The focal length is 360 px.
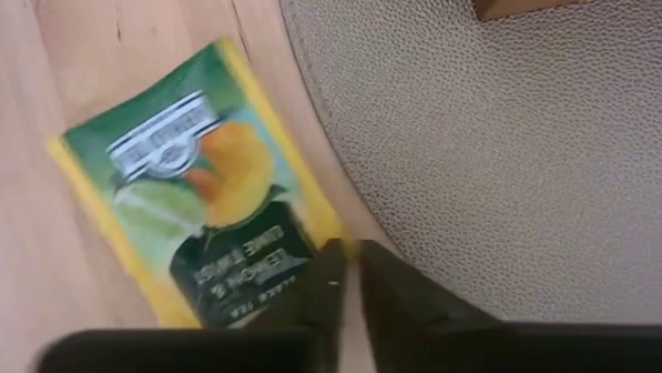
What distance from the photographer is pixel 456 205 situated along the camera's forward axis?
11.2 centimetres

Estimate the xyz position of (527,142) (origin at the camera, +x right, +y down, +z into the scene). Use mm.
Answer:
(60, -13, 112)

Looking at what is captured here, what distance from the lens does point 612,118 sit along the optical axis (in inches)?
4.39

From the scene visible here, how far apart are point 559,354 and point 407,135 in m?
0.083

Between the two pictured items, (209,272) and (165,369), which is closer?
(165,369)

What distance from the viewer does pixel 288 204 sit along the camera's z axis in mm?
109

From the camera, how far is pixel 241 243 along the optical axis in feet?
0.356

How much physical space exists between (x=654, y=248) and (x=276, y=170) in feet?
0.385

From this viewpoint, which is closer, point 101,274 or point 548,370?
point 548,370

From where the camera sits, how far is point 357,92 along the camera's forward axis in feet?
0.368

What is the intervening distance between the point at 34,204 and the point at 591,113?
0.179m

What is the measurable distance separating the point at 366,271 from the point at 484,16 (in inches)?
3.28

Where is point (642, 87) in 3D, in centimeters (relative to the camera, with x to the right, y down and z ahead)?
(9.5, -3.0, 11.1)

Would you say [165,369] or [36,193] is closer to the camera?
[165,369]

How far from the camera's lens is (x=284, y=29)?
11.3 cm

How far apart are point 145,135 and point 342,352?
0.090 m

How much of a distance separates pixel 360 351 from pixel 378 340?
0.030 m

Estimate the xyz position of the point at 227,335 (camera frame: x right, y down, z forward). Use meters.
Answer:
(-0.010, 0.014, 0.034)

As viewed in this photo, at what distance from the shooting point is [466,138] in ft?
0.367

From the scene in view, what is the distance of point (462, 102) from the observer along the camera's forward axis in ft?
0.367

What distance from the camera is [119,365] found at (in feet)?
0.111
